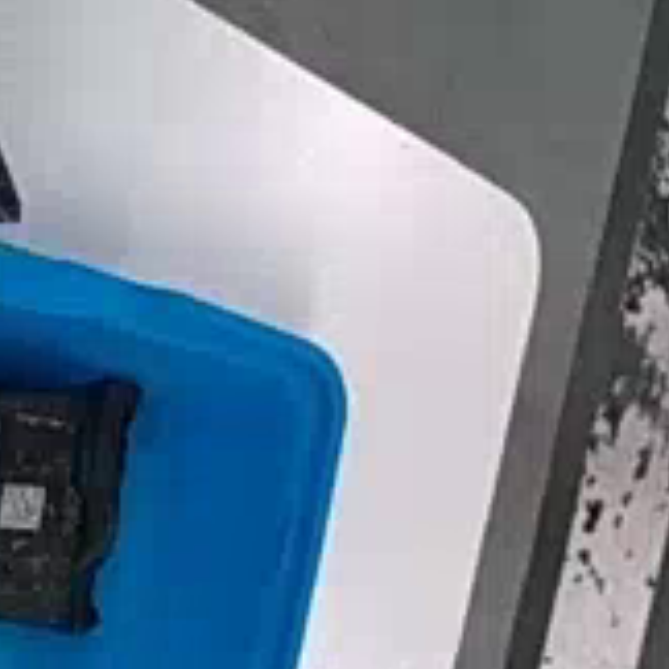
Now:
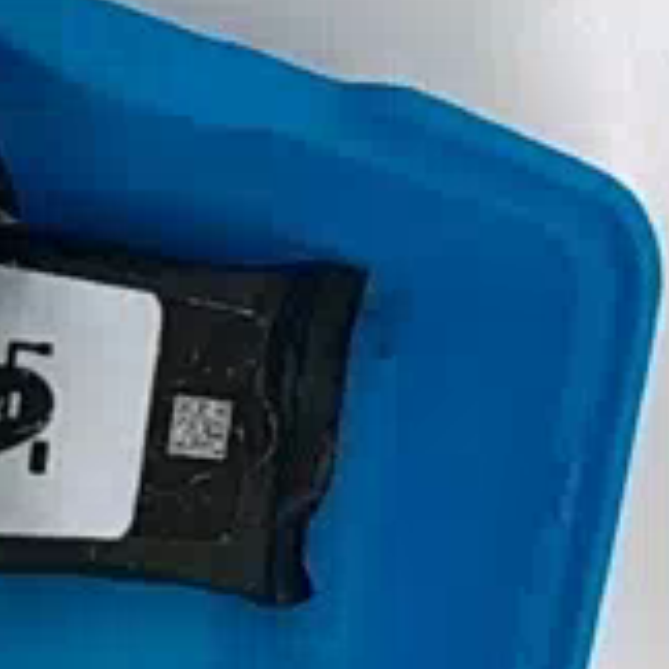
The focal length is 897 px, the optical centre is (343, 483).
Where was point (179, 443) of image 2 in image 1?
[6, 519]
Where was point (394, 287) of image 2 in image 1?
[157, 399]
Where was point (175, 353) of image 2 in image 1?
[5, 455]
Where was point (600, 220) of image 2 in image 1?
[308, 374]
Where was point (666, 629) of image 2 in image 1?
[361, 636]
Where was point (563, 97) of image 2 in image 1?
[289, 249]
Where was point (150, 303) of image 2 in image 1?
out of view
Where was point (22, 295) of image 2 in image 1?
out of view
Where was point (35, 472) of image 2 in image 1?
out of view
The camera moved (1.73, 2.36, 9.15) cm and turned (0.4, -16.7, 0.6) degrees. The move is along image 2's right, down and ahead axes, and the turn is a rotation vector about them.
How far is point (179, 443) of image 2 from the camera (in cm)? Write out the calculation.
Same point in image 1: (6, 519)
Lens distortion: small
Corrected for the turn = (6, 519) rotated by (-0.4, 16.7, -0.6) degrees = (282, 525)
Disparity in x = 282 - 179 = 103 px
Pixels from centre = 282 - 343 = -61 px
Depth = (focal length · move right - pixels from centre · move ahead) / disparity = (897 · 1.73 - (-61) · 9.15) / 103 = (1551.81 - (-558.15)) / 103 = 2109.96 / 103 = 20.5 cm
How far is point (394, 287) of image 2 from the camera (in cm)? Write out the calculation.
Same point in image 1: (157, 399)
Lens distortion: small
Corrected for the turn = (157, 399) rotated by (-0.4, 16.7, -0.6) degrees = (420, 407)
Disparity in y = 407 - 287 = 120 px
Pixels from centre = 407 - 483 = -76 px
Depth = (focal length · move down - pixels from centre · move ahead) / disparity = (897 · 2.36 - (-76) · 9.15) / 120 = (2116.92 - (-695.4)) / 120 = 2812.32 / 120 = 23.4 cm
